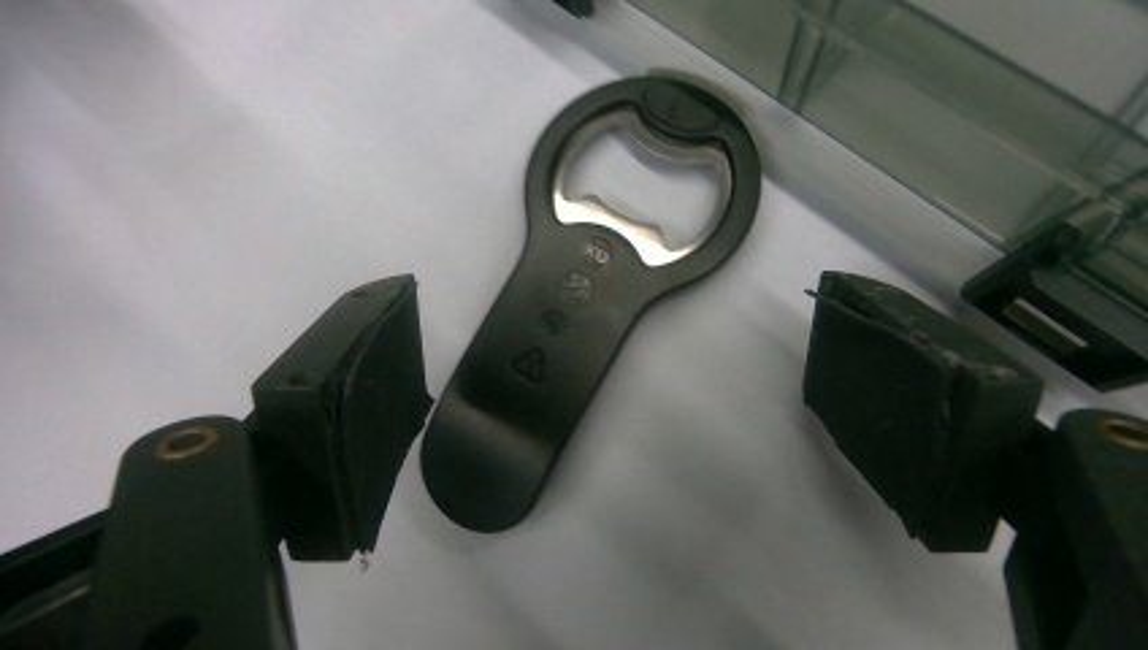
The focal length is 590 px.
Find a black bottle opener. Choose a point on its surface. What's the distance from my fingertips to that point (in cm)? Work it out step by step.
Where the fingertips would meet: at (619, 358), depth: about 11.2 cm
Black bottle opener: at (599, 266), depth: about 11.4 cm
Forward = object depth - fingertip depth = 11.4 - 11.2 = 0.2 cm
Right of the fingertips: about -0.4 cm
Down from the fingertips: about -1.8 cm
Straight-line distance = sqrt(forward^2 + right^2 + down^2) = sqrt(0.2^2 + (-0.4)^2 + (-1.8)^2) = 1.9 cm
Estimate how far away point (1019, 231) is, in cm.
9.9
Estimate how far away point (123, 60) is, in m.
0.156
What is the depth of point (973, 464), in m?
0.068
